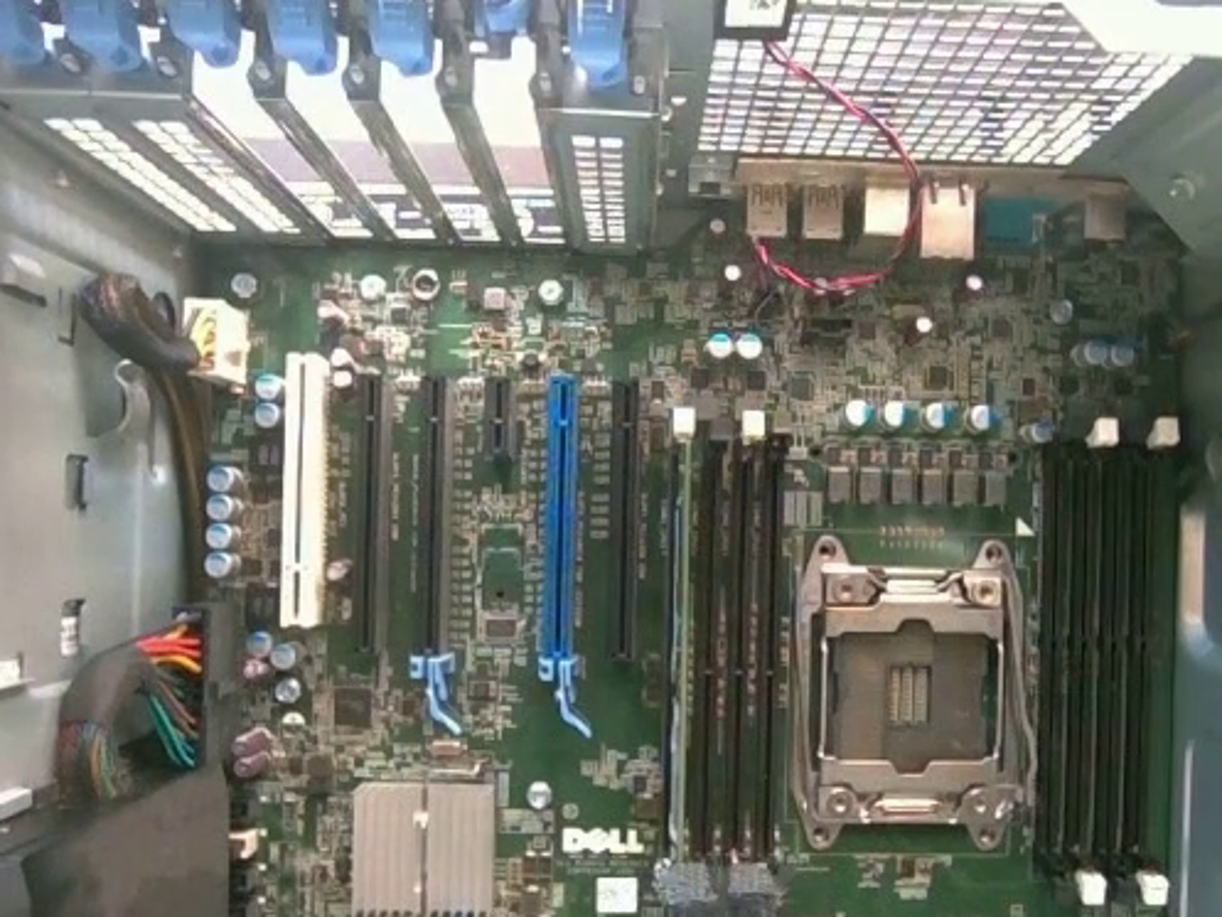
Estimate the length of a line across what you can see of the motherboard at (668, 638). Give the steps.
Actual size ~ 25.9 cm
Edge pixels: (250, 651), (1041, 627)
Size in the image = sqrt((1041 - 250)**2 + (651 - 627)**2) = 791 px
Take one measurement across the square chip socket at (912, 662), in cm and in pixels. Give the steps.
Actual size ~ 8.3 cm
Edge pixels: (911, 821), (914, 568)
Size in the image = sqrt((914 - 911)**2 + (821 - 568)**2) = 253 px
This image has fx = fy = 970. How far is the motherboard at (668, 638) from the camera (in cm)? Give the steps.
Distance = focal length * actual size / size in the image = 970 * 25.9 / 791 = 31.8 cm
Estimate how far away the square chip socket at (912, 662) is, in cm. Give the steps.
Distance = focal length * actual size / size in the image = 970 * 8.3 / 253 = 31.8 cm
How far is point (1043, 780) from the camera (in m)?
0.319
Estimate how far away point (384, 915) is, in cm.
31.0
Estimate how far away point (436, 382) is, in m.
0.309
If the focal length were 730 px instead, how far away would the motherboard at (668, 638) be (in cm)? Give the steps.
Distance = focal length * actual size / size in the image = 730 * 25.9 / 791 = 23.9 cm
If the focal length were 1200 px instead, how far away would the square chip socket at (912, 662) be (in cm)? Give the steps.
Distance = focal length * actual size / size in the image = 1200 * 8.3 / 253 = 39.4 cm
